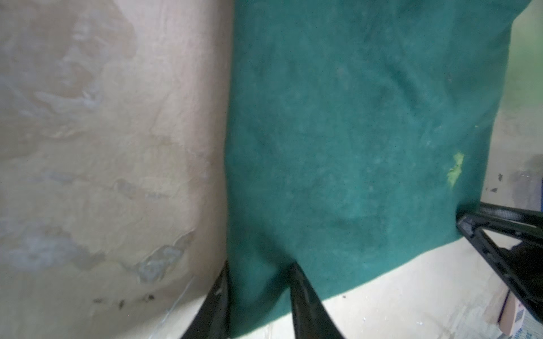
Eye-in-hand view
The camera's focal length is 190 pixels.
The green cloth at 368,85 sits 10.2 cm from the gripper's fingertips.
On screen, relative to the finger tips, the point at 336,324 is lower.
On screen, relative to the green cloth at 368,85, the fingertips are lower.
